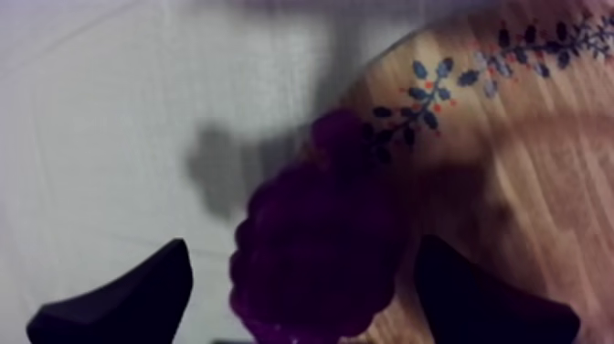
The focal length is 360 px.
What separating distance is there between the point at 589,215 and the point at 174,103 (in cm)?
21.4

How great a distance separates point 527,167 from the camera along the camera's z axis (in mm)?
130

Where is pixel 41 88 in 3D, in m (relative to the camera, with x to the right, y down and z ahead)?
(-0.219, -0.068, 0.214)

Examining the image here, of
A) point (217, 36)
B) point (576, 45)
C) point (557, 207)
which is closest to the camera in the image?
point (576, 45)

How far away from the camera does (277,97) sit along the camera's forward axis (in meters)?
0.158

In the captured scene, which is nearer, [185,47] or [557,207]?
[557,207]

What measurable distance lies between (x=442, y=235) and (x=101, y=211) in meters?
0.233

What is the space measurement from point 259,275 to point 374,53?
0.319 ft

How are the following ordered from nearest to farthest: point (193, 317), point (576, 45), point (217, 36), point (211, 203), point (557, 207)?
point (576, 45), point (557, 207), point (217, 36), point (211, 203), point (193, 317)

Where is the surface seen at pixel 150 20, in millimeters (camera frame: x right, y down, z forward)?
(-91, -83, 165)

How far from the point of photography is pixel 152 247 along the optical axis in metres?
0.223

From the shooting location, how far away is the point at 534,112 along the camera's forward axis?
0.121 metres

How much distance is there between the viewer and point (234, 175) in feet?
0.590

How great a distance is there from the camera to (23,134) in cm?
24.4

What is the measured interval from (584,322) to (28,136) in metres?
0.433

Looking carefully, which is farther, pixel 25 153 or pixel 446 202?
pixel 25 153

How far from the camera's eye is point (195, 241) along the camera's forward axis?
0.676 feet

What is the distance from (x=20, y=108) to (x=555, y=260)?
0.406m

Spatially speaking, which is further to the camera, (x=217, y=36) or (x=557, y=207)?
(x=217, y=36)

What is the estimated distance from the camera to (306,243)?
117 mm

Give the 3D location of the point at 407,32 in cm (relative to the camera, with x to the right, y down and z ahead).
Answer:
(3.6, -5.6, 13.1)

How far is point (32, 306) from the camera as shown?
0.405 metres

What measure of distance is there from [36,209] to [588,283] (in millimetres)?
449
